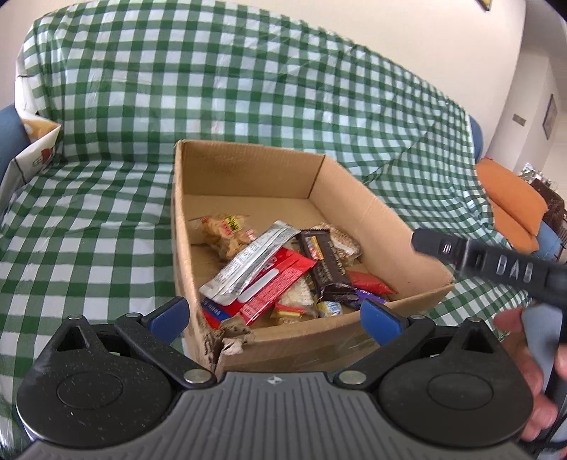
<question>How much distance separates the camera from the red bar at x=279, y=283 in millimetres? Don't guess: give null if it isn't shown.</question>
<answer>291 mm</answer>
<question>Point to the open cardboard box. Don't guess: give null if it isn't shown.</question>
<answer>x=340, y=197</answer>
<question>What depth does the camera see the green checked cloth at x=106, y=212 at in millimetres? Don't guess: give null if it isn't shown.</question>
<answer>398 mm</answer>
<question>Which is further off, the spot at pixel x=122, y=361 or the spot at pixel x=254, y=196?</question>
<answer>The spot at pixel x=254, y=196</answer>
<question>How far back from the lens is the red packet at x=370, y=283 in millimetres? Don't guess: give null if it isn't shown.</question>
<answer>341 mm</answer>
